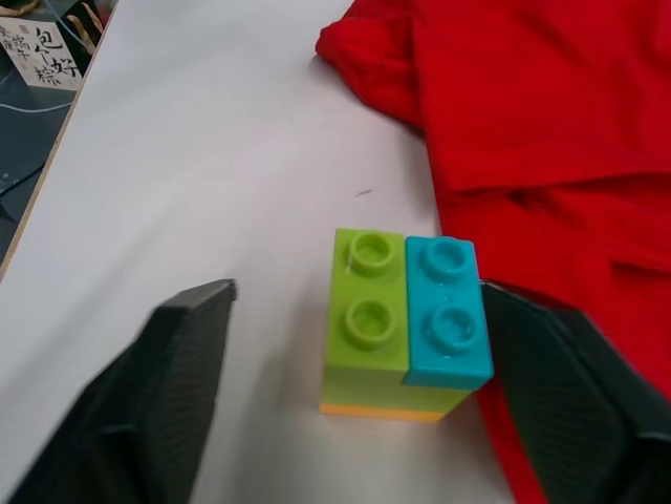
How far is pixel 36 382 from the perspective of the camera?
0.348 ft

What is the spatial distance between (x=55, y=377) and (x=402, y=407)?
9.1 centimetres

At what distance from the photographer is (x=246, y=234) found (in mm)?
138

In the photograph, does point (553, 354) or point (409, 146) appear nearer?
point (553, 354)

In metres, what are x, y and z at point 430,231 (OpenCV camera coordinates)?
(0.032, -0.006, 0.139)

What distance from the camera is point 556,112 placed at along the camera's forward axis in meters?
0.17

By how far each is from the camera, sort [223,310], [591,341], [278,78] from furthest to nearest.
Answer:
[278,78] → [223,310] → [591,341]

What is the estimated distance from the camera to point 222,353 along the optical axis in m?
0.10

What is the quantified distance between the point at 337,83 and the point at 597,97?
115 millimetres

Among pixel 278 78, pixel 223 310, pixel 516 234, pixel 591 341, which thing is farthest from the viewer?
pixel 278 78

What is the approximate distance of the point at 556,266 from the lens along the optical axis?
0.410ft

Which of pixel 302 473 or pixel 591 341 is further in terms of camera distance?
pixel 302 473

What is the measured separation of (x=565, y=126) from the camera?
0.16 meters

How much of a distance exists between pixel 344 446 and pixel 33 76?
125.3 cm

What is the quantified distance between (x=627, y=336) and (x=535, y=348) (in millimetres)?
54

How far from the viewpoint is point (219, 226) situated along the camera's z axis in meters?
0.14

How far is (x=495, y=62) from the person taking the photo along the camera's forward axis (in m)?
0.19

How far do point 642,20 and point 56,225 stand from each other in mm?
278

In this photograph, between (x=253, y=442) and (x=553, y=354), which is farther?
(x=253, y=442)

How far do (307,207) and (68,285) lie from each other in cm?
7.9

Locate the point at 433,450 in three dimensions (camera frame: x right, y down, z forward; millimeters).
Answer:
(24, 50, 102)

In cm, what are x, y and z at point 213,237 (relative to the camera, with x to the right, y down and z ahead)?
(-4.1, -0.4, 13.6)

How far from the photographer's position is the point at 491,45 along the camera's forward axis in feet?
0.64
